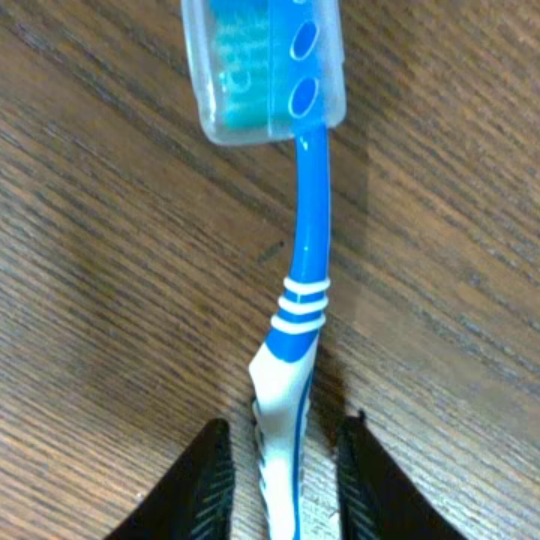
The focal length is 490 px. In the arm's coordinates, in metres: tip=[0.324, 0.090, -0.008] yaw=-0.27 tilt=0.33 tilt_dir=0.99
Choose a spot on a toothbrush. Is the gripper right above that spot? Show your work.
Toothbrush: pixel (266, 54)
Going straight down, the gripper lands at: (284, 442)
Gap right in the picture ≈ -0.003 m
Gap up in the picture ≈ 0.072 m
Picture right, in the arm's axes = (cos(yaw), sin(yaw)) = (cos(-0.27), sin(-0.27)) = (0.964, -0.267)
Picture up, in the arm's axes = (-sin(yaw), cos(yaw)) = (0.267, 0.964)
Move = gap right * picture right + gap up * picture up = -0.003 * (0.964, -0.267) + 0.072 * (0.267, 0.964) = (0.016, 0.070) m
New position = tip + move = (0.324, 0.090) + (0.016, 0.070) = (0.340, 0.160) m
Distance to move = sqrt(0.016^2 + 0.070^2) = 0.072 m
Lined up (within 0.02 m)? 0.072 >= 0.02, so no
